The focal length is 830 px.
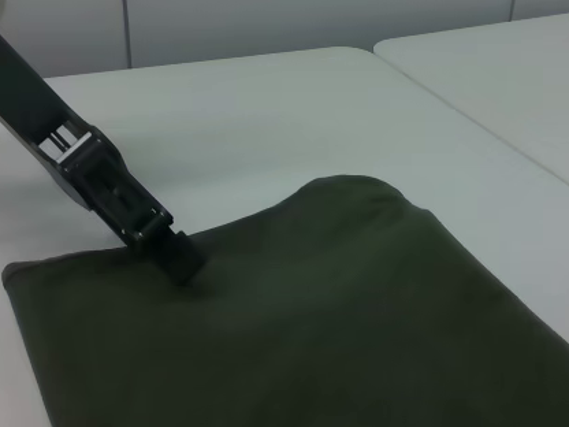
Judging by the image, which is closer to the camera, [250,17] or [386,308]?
[386,308]

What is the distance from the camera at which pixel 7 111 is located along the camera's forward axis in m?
0.39

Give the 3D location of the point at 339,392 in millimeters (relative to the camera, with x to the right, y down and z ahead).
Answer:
(24, 78, 367)

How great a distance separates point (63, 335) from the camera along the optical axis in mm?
399

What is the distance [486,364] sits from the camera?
383 millimetres

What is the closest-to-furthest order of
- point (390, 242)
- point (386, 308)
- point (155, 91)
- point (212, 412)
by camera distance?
point (212, 412) < point (386, 308) < point (390, 242) < point (155, 91)

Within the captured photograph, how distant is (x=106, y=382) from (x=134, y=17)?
1.476 feet

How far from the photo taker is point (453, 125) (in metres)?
0.63

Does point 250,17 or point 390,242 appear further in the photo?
point 250,17

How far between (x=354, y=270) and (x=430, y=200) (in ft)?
0.35

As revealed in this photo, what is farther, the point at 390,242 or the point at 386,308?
the point at 390,242

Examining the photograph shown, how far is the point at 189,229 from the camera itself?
0.49 m

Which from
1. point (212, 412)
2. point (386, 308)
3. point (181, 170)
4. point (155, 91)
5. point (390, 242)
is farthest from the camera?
point (155, 91)

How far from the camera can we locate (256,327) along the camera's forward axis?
40.2cm

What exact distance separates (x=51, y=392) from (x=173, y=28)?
18.18 inches

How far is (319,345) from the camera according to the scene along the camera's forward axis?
39.2 centimetres

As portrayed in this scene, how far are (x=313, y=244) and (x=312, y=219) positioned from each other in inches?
1.07

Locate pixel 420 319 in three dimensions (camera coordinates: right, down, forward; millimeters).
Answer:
(66, 52, 407)

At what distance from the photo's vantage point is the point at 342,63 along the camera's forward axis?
74.0 cm

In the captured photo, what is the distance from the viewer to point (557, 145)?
0.60 m

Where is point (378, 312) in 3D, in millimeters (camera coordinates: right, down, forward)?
(46, 49, 410)

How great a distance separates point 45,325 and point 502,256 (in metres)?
0.25

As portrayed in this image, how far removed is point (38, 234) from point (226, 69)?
290 mm
